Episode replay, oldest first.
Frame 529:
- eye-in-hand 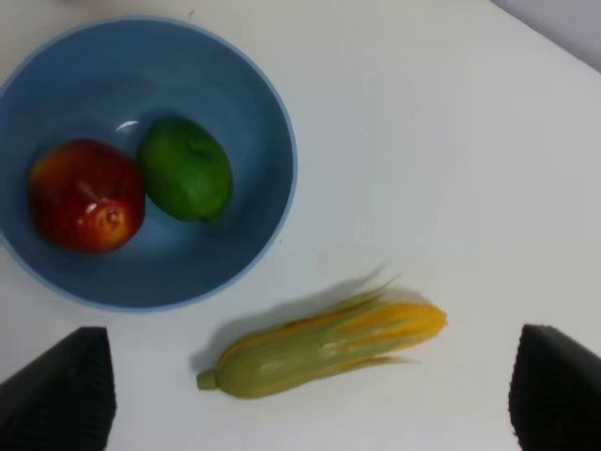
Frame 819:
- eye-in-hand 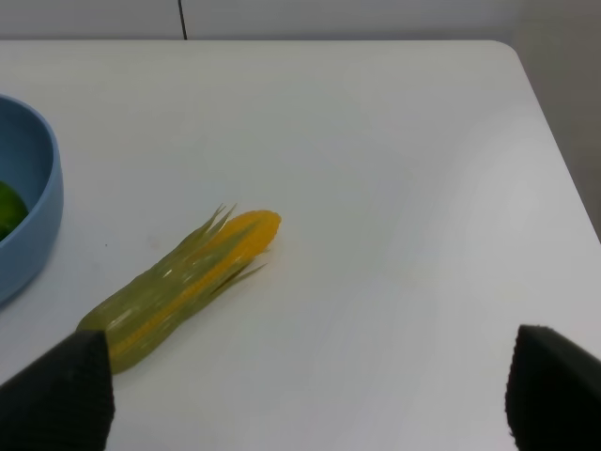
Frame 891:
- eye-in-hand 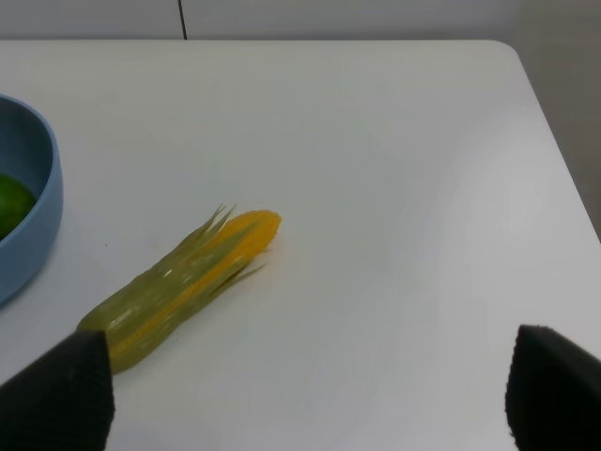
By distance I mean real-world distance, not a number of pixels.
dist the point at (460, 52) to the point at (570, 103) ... 21.5 cm
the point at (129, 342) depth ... 39.3 cm
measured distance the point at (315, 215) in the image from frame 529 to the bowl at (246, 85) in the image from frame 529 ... 12.8 cm
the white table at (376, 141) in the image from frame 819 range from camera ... 58.1 cm
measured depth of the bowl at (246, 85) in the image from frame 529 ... 40.6 cm
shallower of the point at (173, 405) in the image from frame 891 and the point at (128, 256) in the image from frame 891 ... the point at (173, 405) in the image from frame 891
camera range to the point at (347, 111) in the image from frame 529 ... 50.2 cm
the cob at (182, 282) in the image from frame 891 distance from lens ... 41.5 cm
